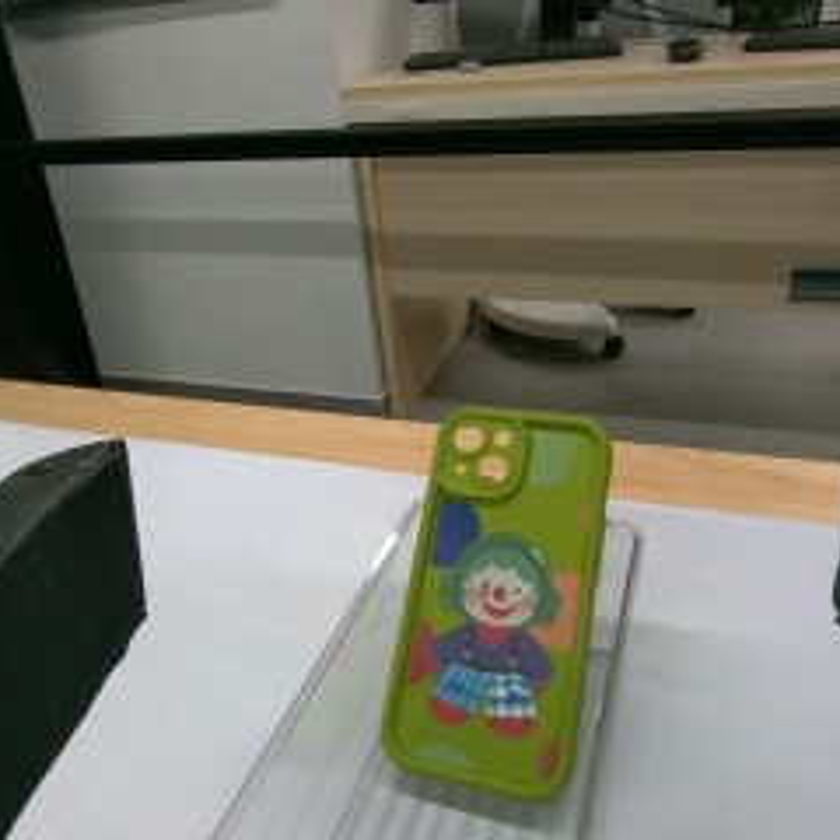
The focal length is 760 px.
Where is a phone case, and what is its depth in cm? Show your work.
Pixel: (498, 607)
Edges: (472, 782), (525, 415)
Span in pixels = sqrt((525 - 472)**2 + (782 - 415)**2) = 371 px
Actual span ~ 14.7 cm
Depth = focal length * actual span / span in pixels = 760 * 14.7 / 371 = 30.1 cm
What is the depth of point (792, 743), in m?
0.299
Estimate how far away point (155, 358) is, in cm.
191.1
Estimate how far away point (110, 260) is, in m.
1.803
